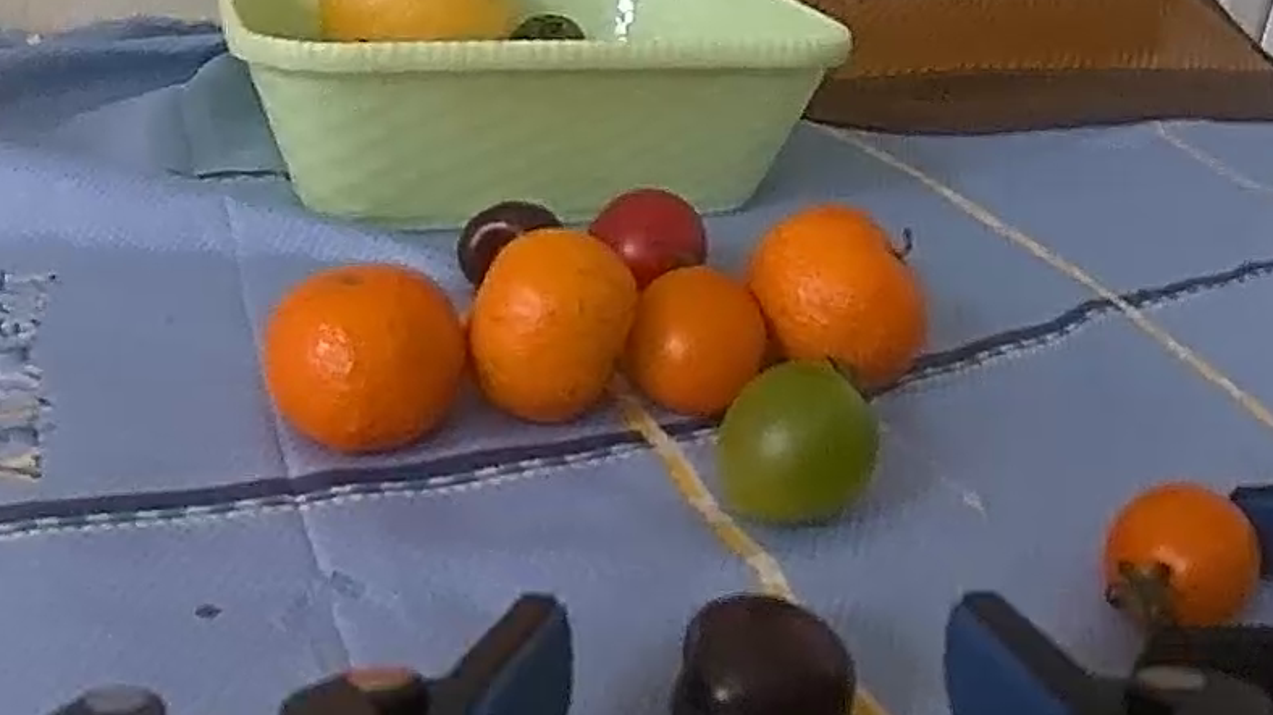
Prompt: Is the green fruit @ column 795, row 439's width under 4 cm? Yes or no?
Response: Yes

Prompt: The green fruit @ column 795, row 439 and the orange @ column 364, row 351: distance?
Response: They're about 8.0 cm apart.

